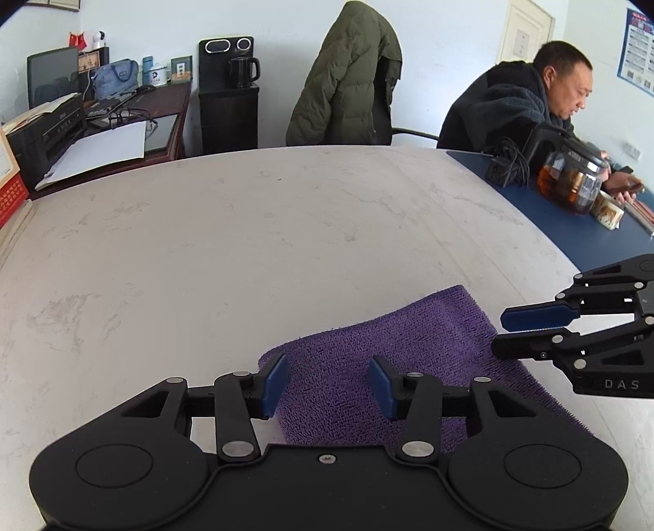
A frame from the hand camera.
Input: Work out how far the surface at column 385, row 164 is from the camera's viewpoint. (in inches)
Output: About 17.0in.
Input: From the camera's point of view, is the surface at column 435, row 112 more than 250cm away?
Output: No
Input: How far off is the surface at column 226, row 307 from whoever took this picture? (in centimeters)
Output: About 21.9cm.
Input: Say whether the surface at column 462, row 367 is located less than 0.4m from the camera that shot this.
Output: Yes
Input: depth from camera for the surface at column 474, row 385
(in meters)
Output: Depth: 0.087m.
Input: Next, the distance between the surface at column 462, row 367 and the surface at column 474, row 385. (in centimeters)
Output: Approximately 9.7cm.
